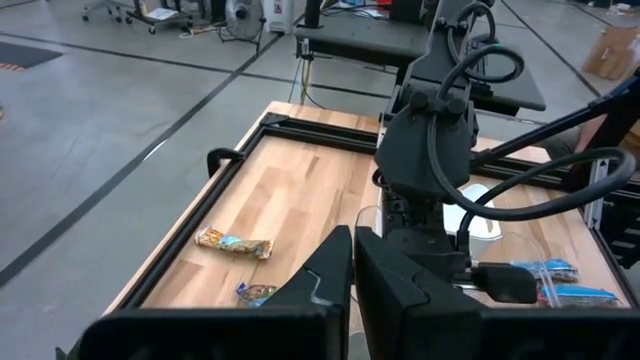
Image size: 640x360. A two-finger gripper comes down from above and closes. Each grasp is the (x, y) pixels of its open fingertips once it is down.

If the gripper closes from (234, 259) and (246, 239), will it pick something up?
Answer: Yes

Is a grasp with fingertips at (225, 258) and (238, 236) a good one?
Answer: Yes

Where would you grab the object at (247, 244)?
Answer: [[231, 263], [246, 234]]

